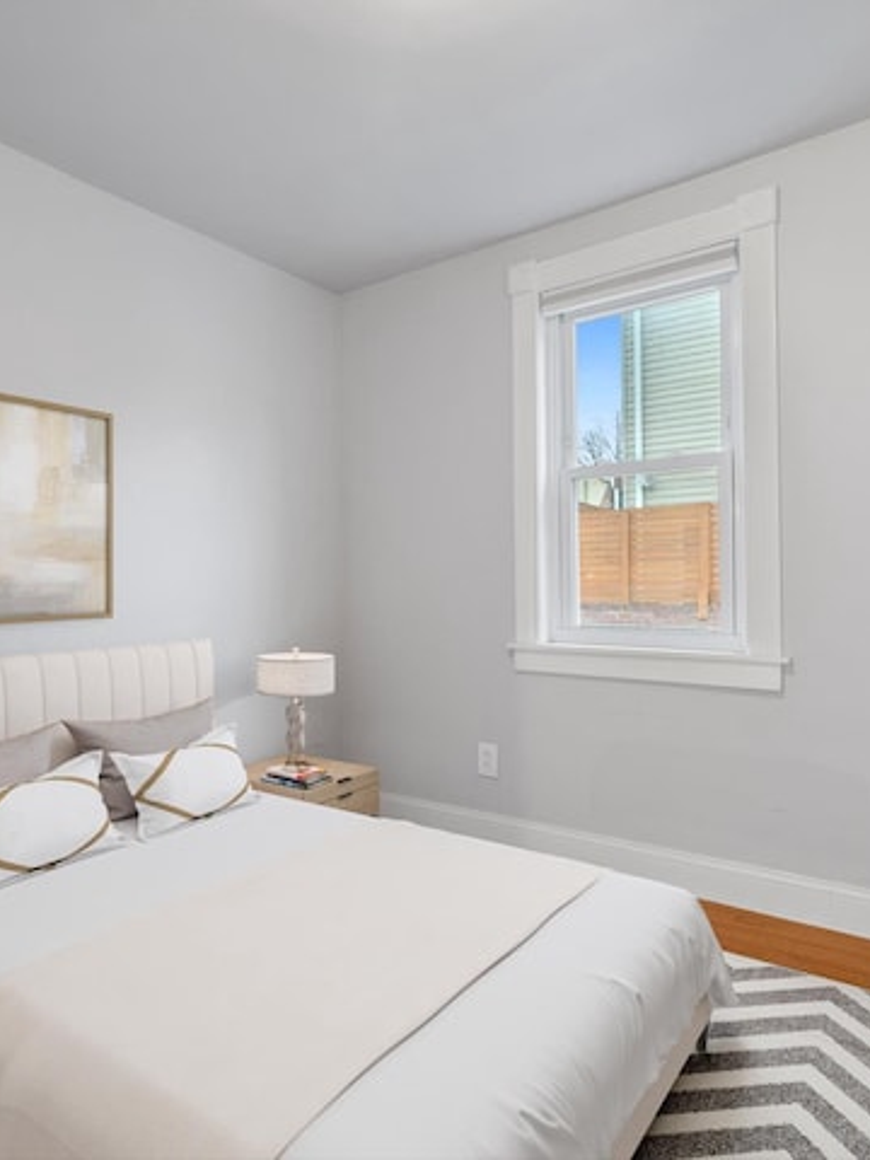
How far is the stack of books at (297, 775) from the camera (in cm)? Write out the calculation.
Endpoints: (261, 776), (332, 777)
Physical size ≈ 29.2 cm
Apparent size = √((332 − 261)² + (777 − 776)²) = 71 px
Focal length ≈ 770 px
Distance from the camera = focal length × physical size / apparent size = 770 × 29.2 / 71 = 316.7 cm
